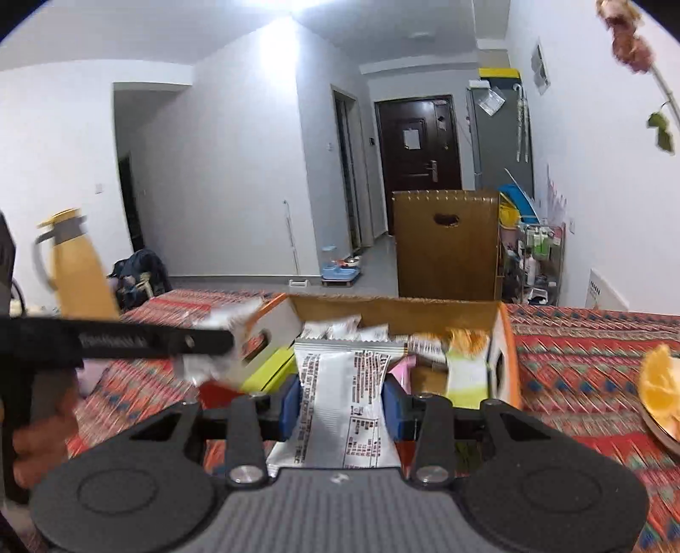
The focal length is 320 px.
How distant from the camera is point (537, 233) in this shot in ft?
4.861

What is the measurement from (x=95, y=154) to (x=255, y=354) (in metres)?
2.792

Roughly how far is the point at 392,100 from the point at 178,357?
15.787 ft

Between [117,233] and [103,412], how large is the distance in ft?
8.538

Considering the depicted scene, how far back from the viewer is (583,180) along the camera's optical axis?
1.077m

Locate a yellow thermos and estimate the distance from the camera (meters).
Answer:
(77, 267), 0.472 meters

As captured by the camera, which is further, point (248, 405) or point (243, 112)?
point (243, 112)

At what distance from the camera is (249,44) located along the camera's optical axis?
85.77 inches

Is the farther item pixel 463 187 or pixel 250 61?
pixel 463 187

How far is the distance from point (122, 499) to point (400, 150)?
15.781 feet

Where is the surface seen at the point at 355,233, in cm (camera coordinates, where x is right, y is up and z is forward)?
(17.5, 89.9, 379.4)

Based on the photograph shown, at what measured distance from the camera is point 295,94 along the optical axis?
2.291 meters

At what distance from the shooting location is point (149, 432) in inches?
2.73

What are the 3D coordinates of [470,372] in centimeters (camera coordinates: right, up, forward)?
(13.7, -7.0, 31.3)

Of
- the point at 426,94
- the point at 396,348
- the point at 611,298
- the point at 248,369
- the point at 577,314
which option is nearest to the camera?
the point at 396,348

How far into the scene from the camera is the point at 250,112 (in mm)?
2490

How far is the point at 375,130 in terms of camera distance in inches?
162.82

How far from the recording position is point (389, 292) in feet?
8.535
